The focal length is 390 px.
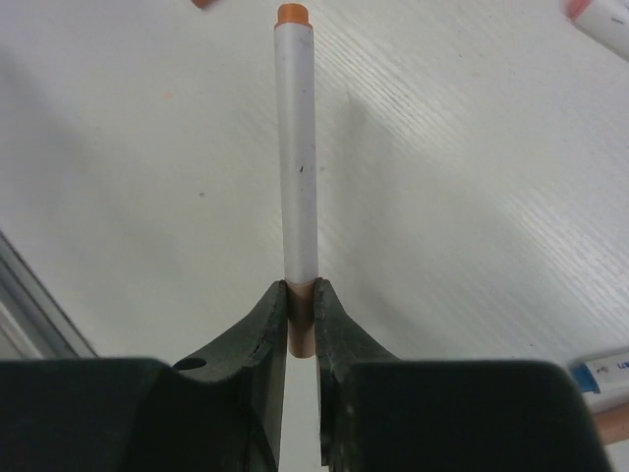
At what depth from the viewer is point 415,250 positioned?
0.592 ft

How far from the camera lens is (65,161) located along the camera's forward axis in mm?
242

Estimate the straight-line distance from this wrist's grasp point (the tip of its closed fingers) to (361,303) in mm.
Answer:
52

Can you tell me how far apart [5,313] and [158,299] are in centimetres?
13.9

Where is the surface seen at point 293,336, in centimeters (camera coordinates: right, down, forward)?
(-0.8, 3.5, 14.1)

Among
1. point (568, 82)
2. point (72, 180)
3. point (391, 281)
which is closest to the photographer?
point (568, 82)

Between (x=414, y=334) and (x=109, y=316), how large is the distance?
18.9cm

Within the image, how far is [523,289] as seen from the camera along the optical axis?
168 millimetres

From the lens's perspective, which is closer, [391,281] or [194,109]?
[391,281]

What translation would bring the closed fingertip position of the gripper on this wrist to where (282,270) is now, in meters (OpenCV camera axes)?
(-0.012, -0.002, 0.054)

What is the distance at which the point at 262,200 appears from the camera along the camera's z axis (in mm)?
202

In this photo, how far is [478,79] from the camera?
16.3 centimetres

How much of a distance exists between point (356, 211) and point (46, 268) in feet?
0.711

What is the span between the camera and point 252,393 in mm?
62

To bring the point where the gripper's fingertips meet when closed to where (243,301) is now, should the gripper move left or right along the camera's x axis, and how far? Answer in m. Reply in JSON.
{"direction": "left", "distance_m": 0.035}

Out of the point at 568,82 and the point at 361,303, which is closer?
the point at 568,82

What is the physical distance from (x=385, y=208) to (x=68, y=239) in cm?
20.6

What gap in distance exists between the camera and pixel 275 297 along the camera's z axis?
0.120m

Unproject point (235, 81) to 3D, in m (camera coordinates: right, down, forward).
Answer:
(-0.041, -0.081, 0.198)

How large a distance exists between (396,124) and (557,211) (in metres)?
0.077

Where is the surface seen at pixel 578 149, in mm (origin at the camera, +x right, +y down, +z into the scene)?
(105, -36, 154)

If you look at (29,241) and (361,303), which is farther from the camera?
(29,241)

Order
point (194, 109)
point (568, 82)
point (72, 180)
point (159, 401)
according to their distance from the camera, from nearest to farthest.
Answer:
point (159, 401)
point (568, 82)
point (194, 109)
point (72, 180)

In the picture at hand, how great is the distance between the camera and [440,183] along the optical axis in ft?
0.568

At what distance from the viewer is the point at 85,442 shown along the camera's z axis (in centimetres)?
3.0

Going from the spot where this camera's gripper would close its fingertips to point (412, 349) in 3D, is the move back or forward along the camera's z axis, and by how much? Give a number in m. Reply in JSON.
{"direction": "forward", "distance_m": 0.038}

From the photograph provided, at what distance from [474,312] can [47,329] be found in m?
0.279
